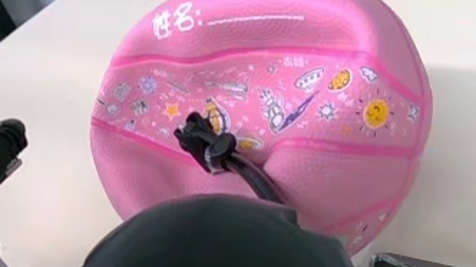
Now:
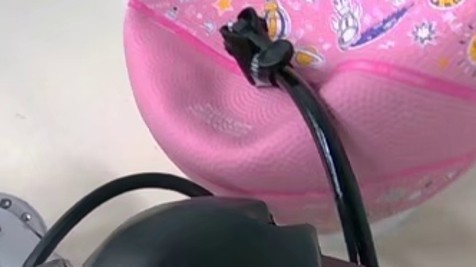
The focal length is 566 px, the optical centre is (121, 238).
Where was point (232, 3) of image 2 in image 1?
[179, 109]
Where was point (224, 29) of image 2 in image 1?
[177, 132]
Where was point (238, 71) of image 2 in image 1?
[195, 163]
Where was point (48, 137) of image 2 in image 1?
[32, 256]
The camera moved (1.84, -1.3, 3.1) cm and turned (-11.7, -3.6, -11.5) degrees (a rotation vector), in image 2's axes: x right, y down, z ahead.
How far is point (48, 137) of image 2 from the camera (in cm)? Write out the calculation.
Same point in image 1: (32, 256)
Lens distortion: small
Without the rotation = (32, 256) rotated by (11.7, 3.6, 11.5) degrees = (77, 126)
Parallax in x = 77 - 48 = 29 px
Pixels from centre = 77 - 121 = -44 px
Depth = (focal length × move right - pixels from centre × move ahead) / parallax = (566 × 1.84 - (-44) × 3.1) / 29 = (1041.44 - (-136.4)) / 29 = 1177.84 / 29 = 40.6 cm
